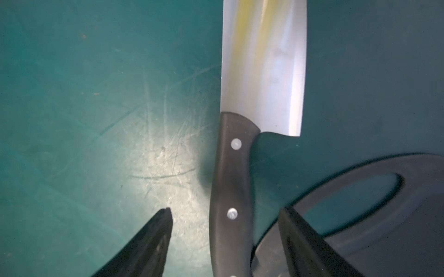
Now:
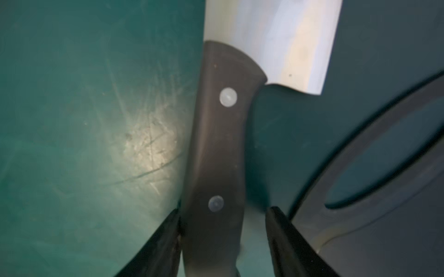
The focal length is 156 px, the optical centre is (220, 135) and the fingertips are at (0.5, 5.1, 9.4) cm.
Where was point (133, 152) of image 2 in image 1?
[163, 160]
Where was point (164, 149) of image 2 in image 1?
[182, 163]
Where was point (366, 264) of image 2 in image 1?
out of view
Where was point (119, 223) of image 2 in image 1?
[138, 207]
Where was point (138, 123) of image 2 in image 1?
[171, 142]
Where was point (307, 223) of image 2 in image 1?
[274, 247]
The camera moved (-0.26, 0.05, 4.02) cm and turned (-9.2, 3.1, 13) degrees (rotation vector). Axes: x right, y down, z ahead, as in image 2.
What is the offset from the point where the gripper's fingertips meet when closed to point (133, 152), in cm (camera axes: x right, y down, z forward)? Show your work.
Same point in image 1: (163, 160)
Lens distortion: small
Without the rotation = (163, 160) rotated by (9.2, -3.1, -13) degrees = (159, 148)
Parallax in x = 159 − 133 = 26 px
Pixels from centre = 159 − 220 = -61 px
Depth = (focal length × move right − pixels from centre × move ahead) ÷ parallax = (156 × (-0.26) − (-61) × 4.02) ÷ 26 = (-40.56 − (-245.22)) ÷ 26 = 204.66 ÷ 26 = 7.9 cm
Right of the camera = (x − centre x) × depth ÷ focal length = (133 − 220) × 7.9 ÷ 156 = -4.4 cm
Down from the camera = (y − centre y) × depth ÷ focal length = (152 − 135) × 7.9 ÷ 156 = 0.9 cm
From the fingertips = (right, down, depth) − fingertips = (-4.4, 0.9, 7.9) − (0.5, 5.1, 9.4) = (-4.9, -4.2, -1.5) cm
Between the fingers? no
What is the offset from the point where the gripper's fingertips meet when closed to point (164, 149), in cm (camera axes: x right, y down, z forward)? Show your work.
Same point in image 1: (182, 163)
Lens distortion: small
Without the rotation = (182, 163) rotated by (9.2, -3.1, -13) degrees = (178, 147)
Parallax in x = 178 − 164 = 14 px
Pixels from centre = 178 − 220 = -42 px
Depth = (focal length × move right − pixels from centre × move ahead) ÷ parallax = (156 × (-0.26) − (-42) × 4.02) ÷ 14 = (-40.56 − (-168.84)) ÷ 14 = 128.28 ÷ 14 = 9.2 cm
Right of the camera = (x − centre x) × depth ÷ focal length = (164 − 220) × 9.2 ÷ 156 = -3.3 cm
Down from the camera = (y − centre y) × depth ÷ focal length = (149 − 135) × 9.2 ÷ 156 = 0.8 cm
From the fingertips = (right, down, depth) − fingertips = (-3.3, 0.8, 9.2) − (0.5, 5.1, 9.4) = (-3.8, -4.3, -0.2) cm
Between the fingers? no
